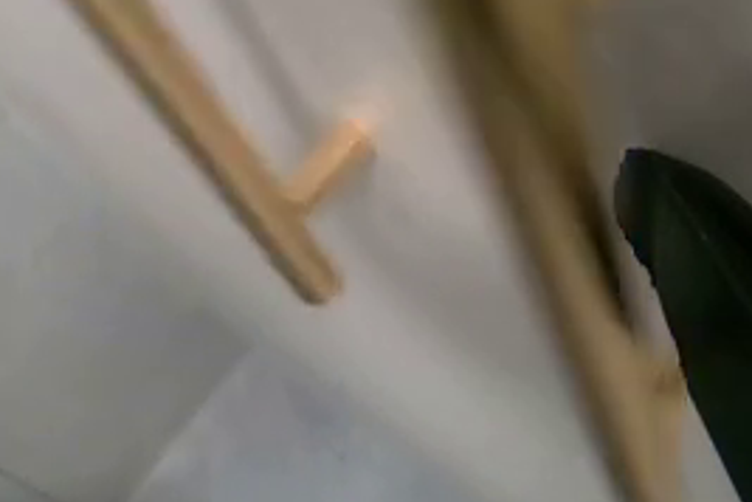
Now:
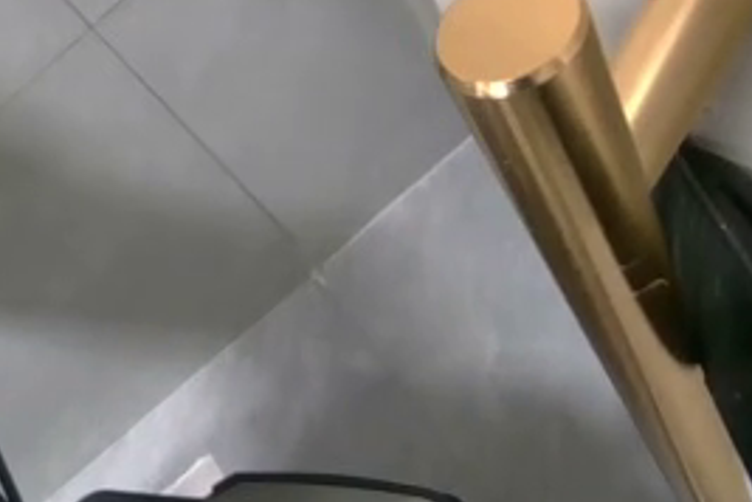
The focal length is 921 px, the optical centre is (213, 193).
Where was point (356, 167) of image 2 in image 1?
[122, 424]
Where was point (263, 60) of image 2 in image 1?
out of view
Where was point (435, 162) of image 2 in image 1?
[209, 392]
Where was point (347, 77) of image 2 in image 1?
[93, 339]
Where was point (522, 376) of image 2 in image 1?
out of view
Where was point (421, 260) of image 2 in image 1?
out of view
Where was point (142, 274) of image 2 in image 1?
out of view
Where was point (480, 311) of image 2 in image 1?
out of view
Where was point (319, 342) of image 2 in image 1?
out of view
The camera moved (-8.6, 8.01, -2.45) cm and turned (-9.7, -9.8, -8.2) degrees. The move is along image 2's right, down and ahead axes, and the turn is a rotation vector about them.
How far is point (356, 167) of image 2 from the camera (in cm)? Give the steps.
Match in image 1: (122, 424)
Lens distortion: small
Without the rotation = (122, 424) rotated by (9.7, 9.8, 8.2) degrees = (260, 259)
Shift in x = 260 - 356 = -96 px
Pixels from centre = 260 - 213 = 47 px
Depth = (focal length * move right - pixels from centre * move ahead) / shift = (921 * (-8.6) - 47 * (-2.45)) / (-96) = (-7920.6 - (-115.15)) / (-96) = -7805.45 / (-96) = 81.3 cm
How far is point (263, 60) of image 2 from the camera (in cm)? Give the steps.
Match in image 1: out of view, so can't triangulate
Depth by eye ~ 71.0 cm
